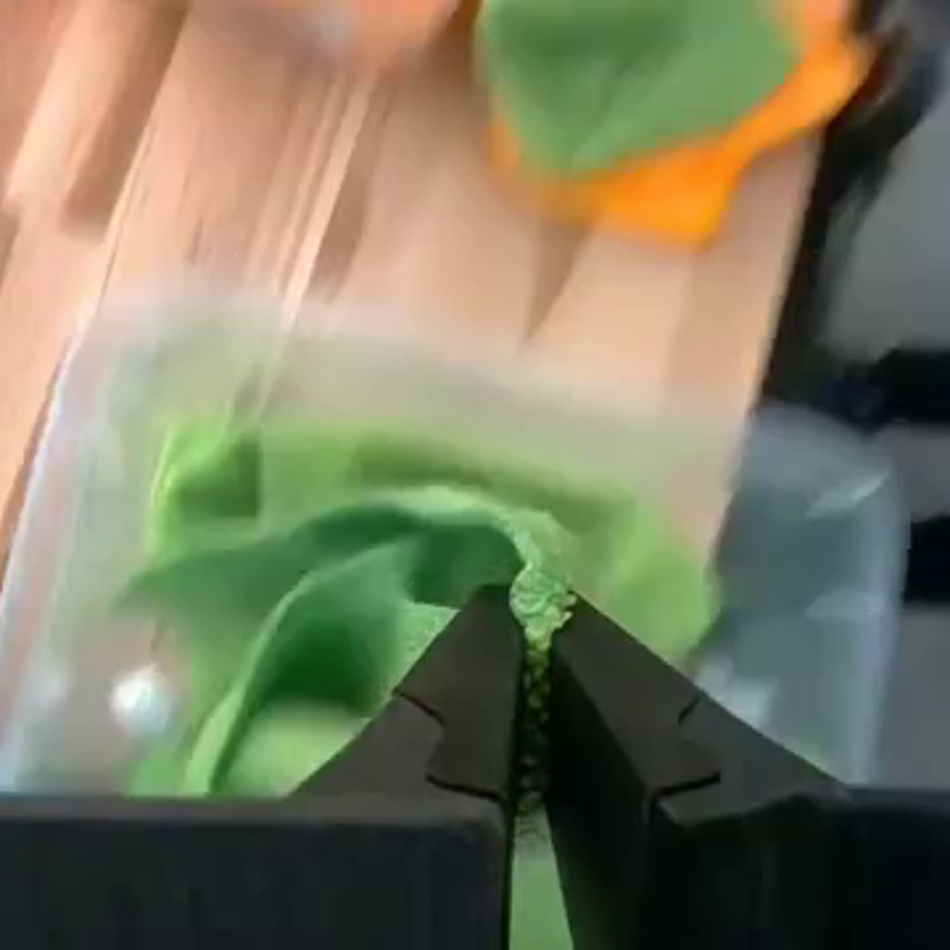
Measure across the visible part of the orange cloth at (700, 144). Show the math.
Physical size ~ 17.1 cm
Endpoints: (539, 204), (858, 86)
Size in the image = sqrt((858 - 539)**2 + (204 - 86)**2) = 340 px
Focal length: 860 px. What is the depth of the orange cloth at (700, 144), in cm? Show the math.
Depth = focal length * physical size / size in the image = 860 * 17.1 / 340 = 43.3 cm
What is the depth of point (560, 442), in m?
0.413
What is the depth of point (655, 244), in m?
0.430
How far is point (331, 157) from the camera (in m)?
0.391
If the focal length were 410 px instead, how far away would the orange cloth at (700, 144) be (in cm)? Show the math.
Depth = focal length * physical size / size in the image = 410 * 17.1 / 340 = 20.6 cm
